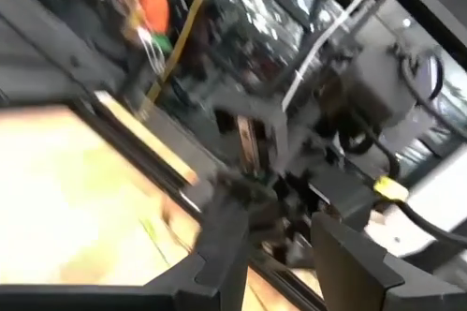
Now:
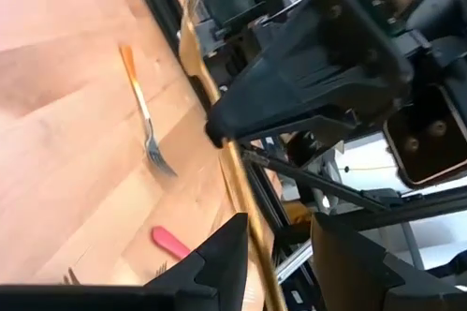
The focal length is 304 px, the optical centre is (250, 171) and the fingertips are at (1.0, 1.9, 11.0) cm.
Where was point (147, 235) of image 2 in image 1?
out of view
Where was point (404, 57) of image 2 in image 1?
[270, 187]
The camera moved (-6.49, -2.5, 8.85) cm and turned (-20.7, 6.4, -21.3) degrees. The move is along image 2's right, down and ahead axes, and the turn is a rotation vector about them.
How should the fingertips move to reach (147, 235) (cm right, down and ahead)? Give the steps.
Same point in image 1: out of view, so can't triangulate
Depth ≈ 31.8 cm
Right of the camera = (x − centre x) × depth ÷ focal length = (147 − 250) × 31.8 ÷ 304 = -10.8 cm
Down from the camera = (y − centre y) × depth ÷ focal length = (235 − 171) × 31.8 ÷ 304 = 6.7 cm
From the fingertips = (right, down, depth) − fingertips = (-10.8, 6.7, 31.8) − (1.0, 1.9, 11.0) = (-11.8, 4.8, 20.8) cm
Would closing now pinch that exact spot? no
